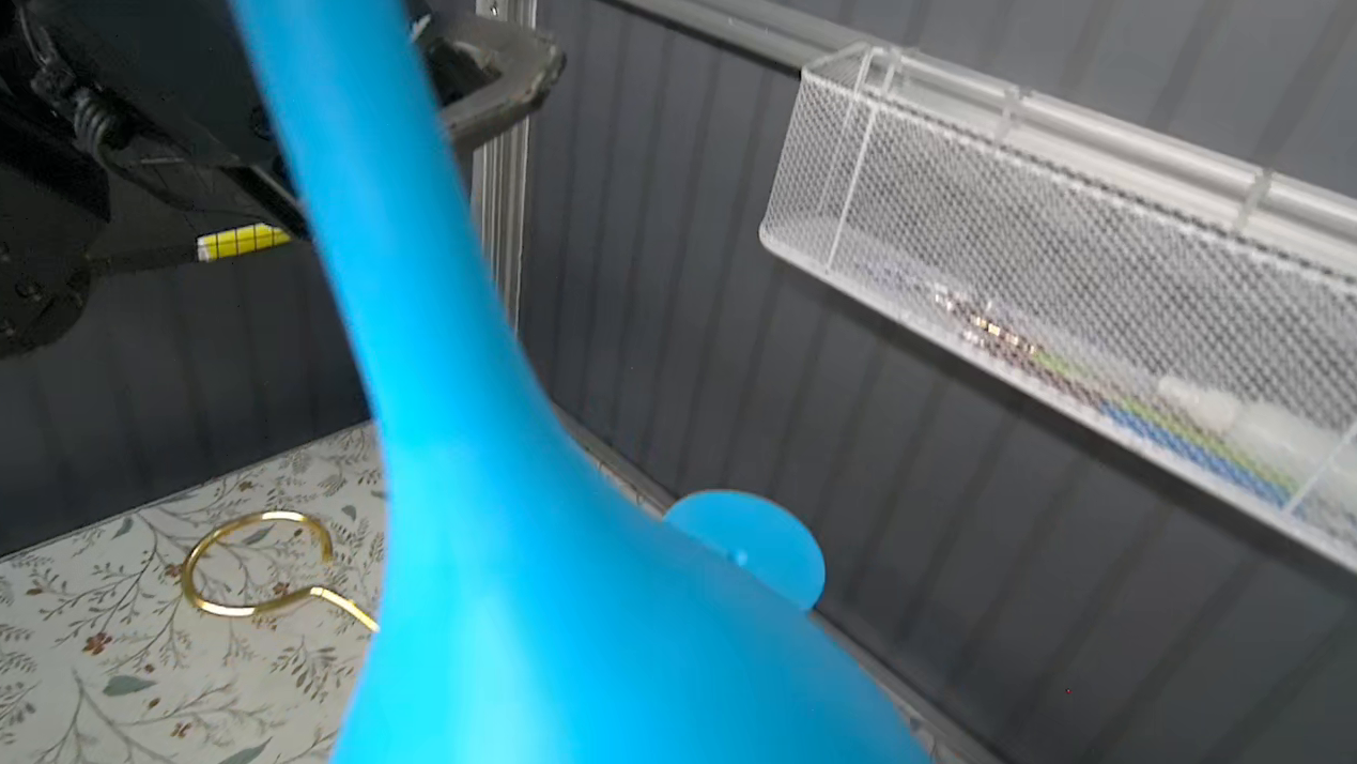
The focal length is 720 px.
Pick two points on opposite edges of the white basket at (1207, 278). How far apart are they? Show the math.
Actual span ~ 16.8 cm
Edges: (1132, 448), (1255, 170)
Span in pixels = sqrt((1255 - 1132)**2 + (448 - 170)**2) = 304 px
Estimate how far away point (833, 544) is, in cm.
70.7
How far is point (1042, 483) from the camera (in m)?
0.547
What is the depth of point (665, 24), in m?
0.650
